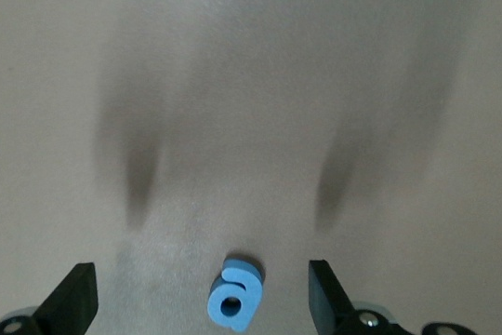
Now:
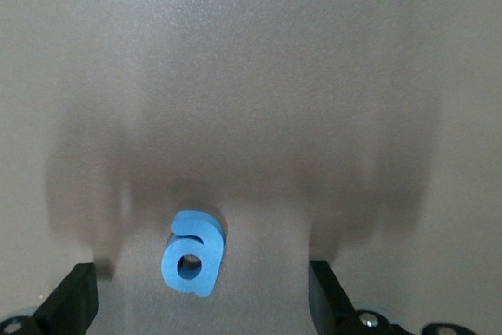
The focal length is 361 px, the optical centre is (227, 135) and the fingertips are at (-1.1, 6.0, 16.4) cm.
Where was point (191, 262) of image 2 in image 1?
[233, 302]
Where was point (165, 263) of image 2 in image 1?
[212, 301]
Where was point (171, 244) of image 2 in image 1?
[219, 286]
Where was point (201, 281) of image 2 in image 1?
[238, 319]
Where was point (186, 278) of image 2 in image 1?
[226, 315]
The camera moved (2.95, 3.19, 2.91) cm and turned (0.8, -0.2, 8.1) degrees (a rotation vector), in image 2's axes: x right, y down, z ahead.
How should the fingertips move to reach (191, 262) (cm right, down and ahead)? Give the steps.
In image 1: (233, 302)
Lens distortion: small
With the camera's turn undone = (233, 302) rotated by (-0.8, 0.2, -8.1) degrees = (258, 306)
Shift in x = 258 - 191 = 67 px
Pixels from centre = 258 - 227 = 31 px
Depth = (focal length × move right - pixels from centre × move ahead) / shift = (361 × 2.95 - 31 × 2.91) / 67 = (1064.95 - 90.21) / 67 = 974.74 / 67 = 14.5 cm
Right of the camera = (x - centre x) × depth / focal length = (191 - 227) × 14.5 / 361 = -1.4 cm
Down from the camera = (y - centre y) × depth / focal length = (262 - 135) × 14.5 / 361 = 5.1 cm
Offset = (right, down, depth) - fingertips = (-1.4, 5.1, 14.5) - (-1.1, 6.0, 16.4) = (-0.3, -0.9, -1.9) cm
Between the fingers? maybe
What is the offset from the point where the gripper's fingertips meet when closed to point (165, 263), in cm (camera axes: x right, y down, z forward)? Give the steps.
In image 1: (212, 301)
Lens distortion: small
With the camera's turn undone = (212, 301) rotated by (-0.8, 0.2, -8.1) degrees = (237, 307)
Shift in x = 237 - 165 = 72 px
Pixels from centre = 237 - 227 = 10 px
Depth = (focal length × move right - pixels from centre × move ahead) / shift = (361 × 2.95 - 10 × 2.91) / 72 = (1064.95 - 29.1) / 72 = 1035.85 / 72 = 14.4 cm
Right of the camera = (x - centre x) × depth / focal length = (165 - 227) × 14.4 / 361 = -2.5 cm
Down from the camera = (y - centre y) × depth / focal length = (263 - 135) × 14.4 / 361 = 5.1 cm
Offset = (right, down, depth) - fingertips = (-2.5, 5.1, 14.4) - (-1.1, 6.0, 16.4) = (-1.4, -0.9, -2.0) cm
Between the fingers? maybe
